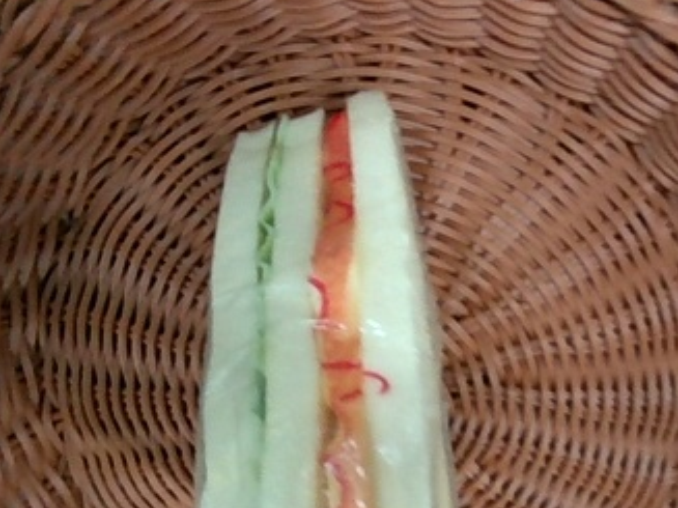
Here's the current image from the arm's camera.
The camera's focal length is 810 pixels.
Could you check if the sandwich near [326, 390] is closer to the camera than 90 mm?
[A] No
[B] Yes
A
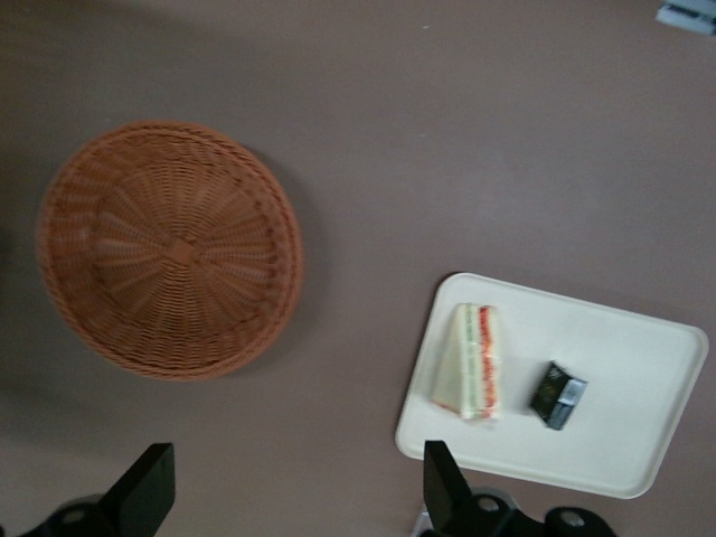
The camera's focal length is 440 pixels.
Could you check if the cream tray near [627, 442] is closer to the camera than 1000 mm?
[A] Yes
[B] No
A
